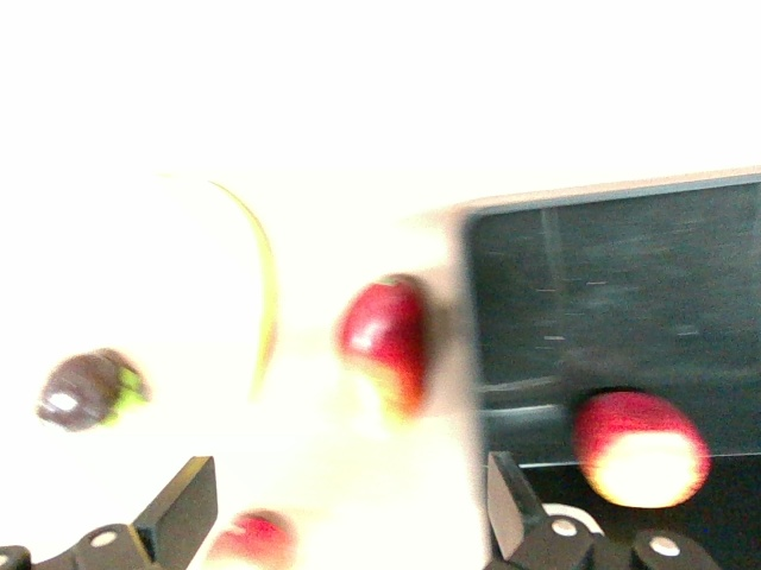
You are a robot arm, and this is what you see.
If the arm must approach the fruit at (x=259, y=540) from the side without crossing over the red apple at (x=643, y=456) in the image, should it come from the left or right? Answer: Left
If you stood where the camera is, facing the same way, which way, right or left, would you turn your head to look straight at the red apple? Answer: Right
Suppose two copies of the fruit at (x=259, y=540) slid sideways at the same speed in opposite directions. Which way, left or right, is the one that exits the photo first going? Answer: Left
